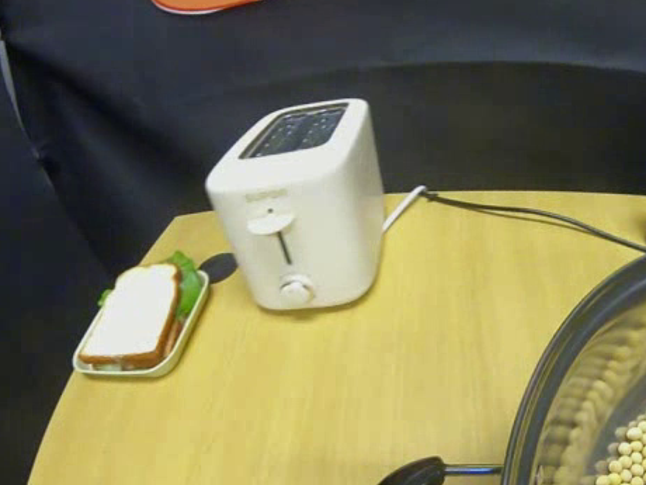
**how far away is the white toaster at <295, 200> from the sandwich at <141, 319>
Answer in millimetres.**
approx. 212 mm

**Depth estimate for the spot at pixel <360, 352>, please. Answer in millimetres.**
approx. 375 mm

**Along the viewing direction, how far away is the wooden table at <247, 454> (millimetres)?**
approx. 309 mm

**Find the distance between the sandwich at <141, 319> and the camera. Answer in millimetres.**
approx. 426 mm

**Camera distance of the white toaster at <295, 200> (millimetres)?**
approx. 355 mm

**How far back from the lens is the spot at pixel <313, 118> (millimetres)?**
approx. 469 mm

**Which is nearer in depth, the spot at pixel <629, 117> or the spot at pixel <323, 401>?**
the spot at pixel <323, 401>

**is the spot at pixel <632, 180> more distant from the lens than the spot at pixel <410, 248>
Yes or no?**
yes

